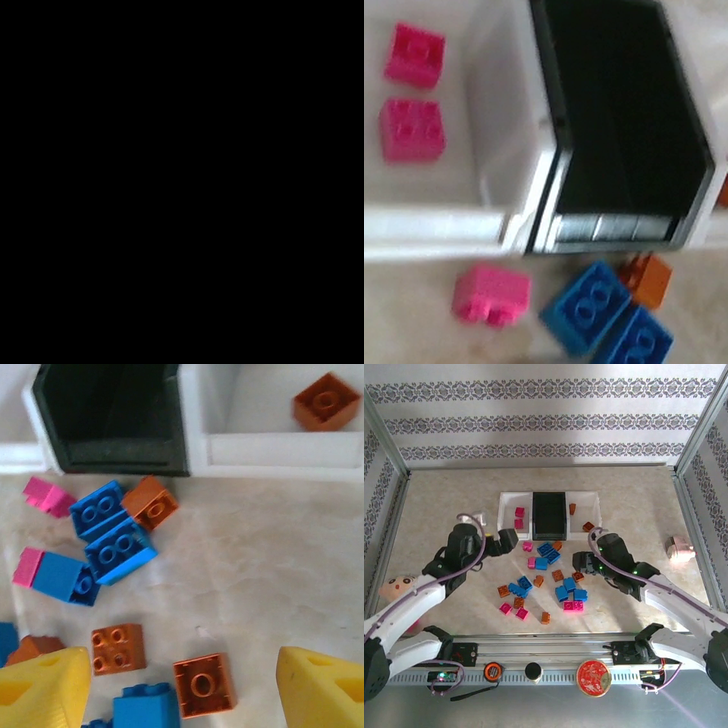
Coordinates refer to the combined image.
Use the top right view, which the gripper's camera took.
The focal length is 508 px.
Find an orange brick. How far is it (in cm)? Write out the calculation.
Location: (649, 278)
Edge pixels: (636, 258), (662, 301)
Apparent size = sqrt((662 - 636)^2 + (301 - 258)^2) = 50 px
True size ≈ 3.1 cm
Depth = focal length * true size / apparent size = 508 * 3.1 / 50 = 31.5 cm
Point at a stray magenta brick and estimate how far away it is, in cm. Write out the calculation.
Location: (492, 296)
Edge pixels: (454, 289), (530, 302)
Apparent size = sqrt((530 - 454)^2 + (302 - 289)^2) = 77 px
True size ≈ 4.2 cm
Depth = focal length * true size / apparent size = 508 * 4.2 / 77 = 27.7 cm
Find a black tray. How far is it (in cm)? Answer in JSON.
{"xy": [615, 90], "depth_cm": 40.4}
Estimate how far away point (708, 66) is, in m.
0.459
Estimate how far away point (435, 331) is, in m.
0.266
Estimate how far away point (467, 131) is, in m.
0.330
